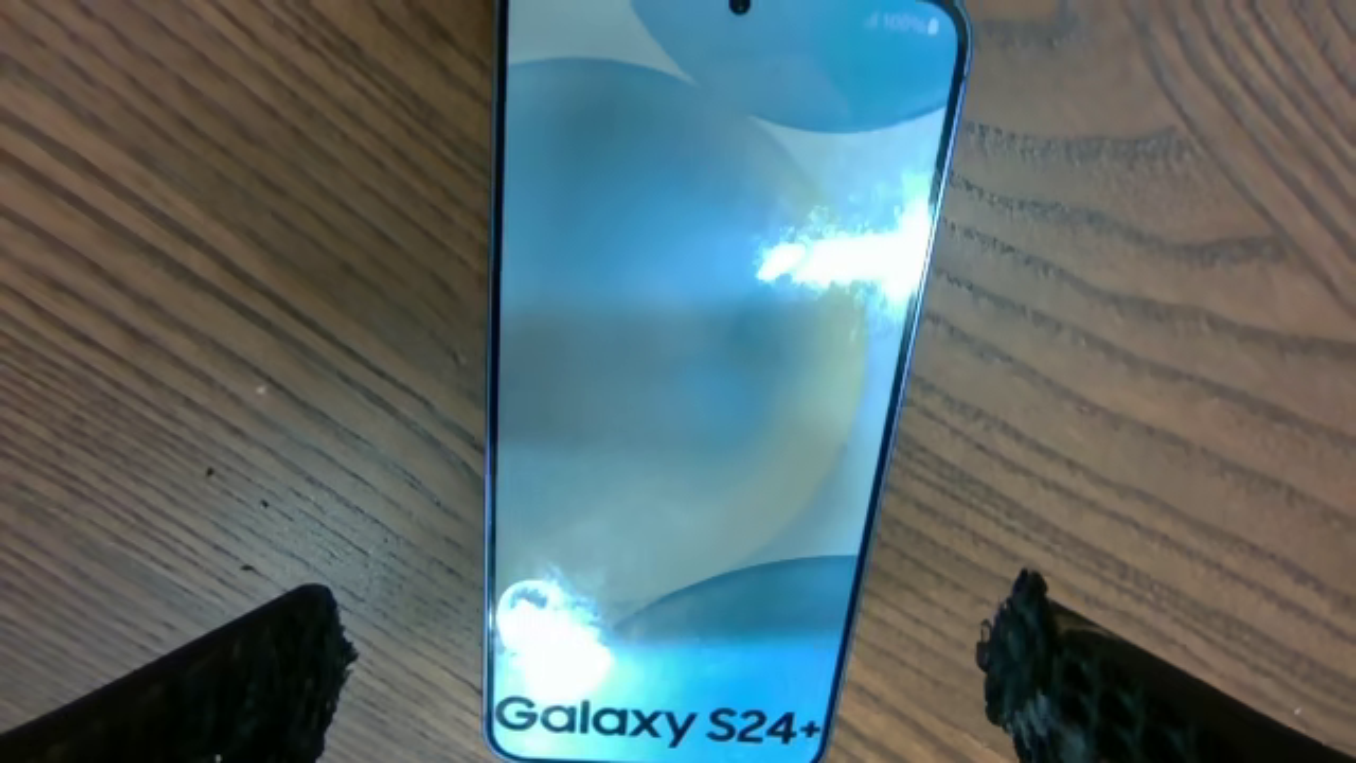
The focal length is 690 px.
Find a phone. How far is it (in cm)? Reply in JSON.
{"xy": [710, 363], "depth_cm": 12.3}
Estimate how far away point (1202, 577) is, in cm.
15.2
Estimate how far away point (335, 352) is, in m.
0.128
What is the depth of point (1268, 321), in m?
0.135
